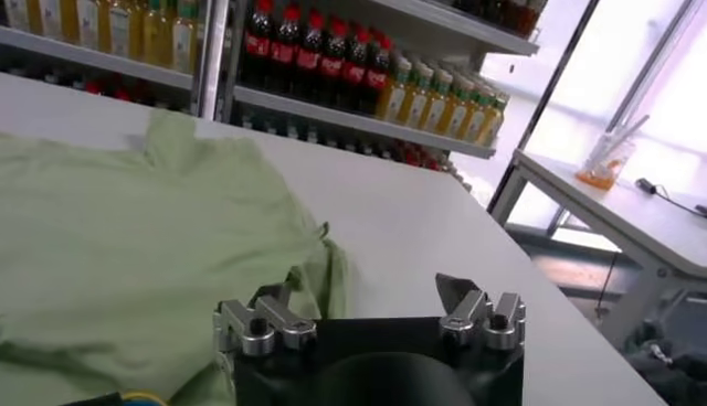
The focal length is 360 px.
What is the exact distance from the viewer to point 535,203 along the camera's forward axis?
2.292m

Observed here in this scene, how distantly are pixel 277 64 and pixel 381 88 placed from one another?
1.042ft

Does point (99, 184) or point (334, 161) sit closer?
point (99, 184)

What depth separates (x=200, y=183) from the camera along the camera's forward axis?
37.6cm

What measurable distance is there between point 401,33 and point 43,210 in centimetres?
134.1

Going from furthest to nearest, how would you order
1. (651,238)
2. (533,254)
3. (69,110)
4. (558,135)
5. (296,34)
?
(533,254) > (558,135) > (296,34) > (651,238) > (69,110)

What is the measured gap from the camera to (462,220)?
52.0 cm

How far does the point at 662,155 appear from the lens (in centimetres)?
223.0

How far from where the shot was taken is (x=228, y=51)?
0.935 meters

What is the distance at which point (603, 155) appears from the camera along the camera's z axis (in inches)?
38.73

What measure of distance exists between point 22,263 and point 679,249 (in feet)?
3.128

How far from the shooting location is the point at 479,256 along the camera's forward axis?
1.445ft

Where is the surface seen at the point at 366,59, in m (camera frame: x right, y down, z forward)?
(0.026, -0.434, 1.075)

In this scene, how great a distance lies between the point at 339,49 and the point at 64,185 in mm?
876

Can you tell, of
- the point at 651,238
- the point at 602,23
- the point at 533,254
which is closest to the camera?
the point at 651,238

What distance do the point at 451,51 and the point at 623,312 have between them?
1.127m

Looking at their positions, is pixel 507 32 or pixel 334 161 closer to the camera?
pixel 334 161

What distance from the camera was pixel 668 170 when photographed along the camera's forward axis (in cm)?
230.8

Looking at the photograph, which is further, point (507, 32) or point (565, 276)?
point (565, 276)

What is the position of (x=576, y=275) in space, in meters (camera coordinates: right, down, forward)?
(1.357, 0.438, 2.232)

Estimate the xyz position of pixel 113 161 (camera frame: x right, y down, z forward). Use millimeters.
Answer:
(-246, -43, 361)

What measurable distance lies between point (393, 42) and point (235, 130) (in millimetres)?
1024

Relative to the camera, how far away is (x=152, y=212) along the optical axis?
318 millimetres
